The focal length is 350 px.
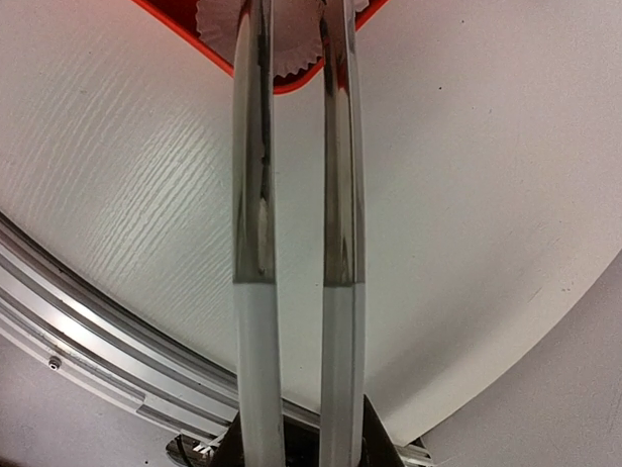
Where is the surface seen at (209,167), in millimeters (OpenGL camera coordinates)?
(-61, 40, -201)

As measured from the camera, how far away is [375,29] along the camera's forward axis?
18.2 centimetres

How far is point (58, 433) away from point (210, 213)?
321 millimetres

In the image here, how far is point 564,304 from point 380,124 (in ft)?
1.097

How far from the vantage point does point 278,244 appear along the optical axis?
0.762 ft

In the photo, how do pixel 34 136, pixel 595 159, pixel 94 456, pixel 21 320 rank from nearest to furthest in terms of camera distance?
pixel 34 136 < pixel 21 320 < pixel 595 159 < pixel 94 456

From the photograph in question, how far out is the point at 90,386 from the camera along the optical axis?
9.55 inches

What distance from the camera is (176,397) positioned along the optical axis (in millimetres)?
265

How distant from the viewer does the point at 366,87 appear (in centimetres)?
19.7

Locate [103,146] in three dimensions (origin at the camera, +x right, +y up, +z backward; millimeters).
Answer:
(-126, 53, -181)

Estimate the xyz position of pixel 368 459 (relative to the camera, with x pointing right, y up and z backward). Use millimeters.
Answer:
(12, -46, -60)

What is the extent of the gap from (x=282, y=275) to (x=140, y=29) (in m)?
0.185

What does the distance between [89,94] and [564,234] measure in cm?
41.5

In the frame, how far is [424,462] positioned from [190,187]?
46.3 centimetres

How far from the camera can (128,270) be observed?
8.60 inches

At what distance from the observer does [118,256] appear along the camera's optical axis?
0.697 ft

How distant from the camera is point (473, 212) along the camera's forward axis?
0.826ft

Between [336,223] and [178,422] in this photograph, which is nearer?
[336,223]

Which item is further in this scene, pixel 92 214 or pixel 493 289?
pixel 493 289

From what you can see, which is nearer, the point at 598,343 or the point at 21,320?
the point at 21,320

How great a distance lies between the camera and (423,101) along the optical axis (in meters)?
0.207

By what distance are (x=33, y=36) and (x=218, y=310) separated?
22.9 cm

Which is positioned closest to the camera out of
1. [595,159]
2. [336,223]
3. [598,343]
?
[336,223]
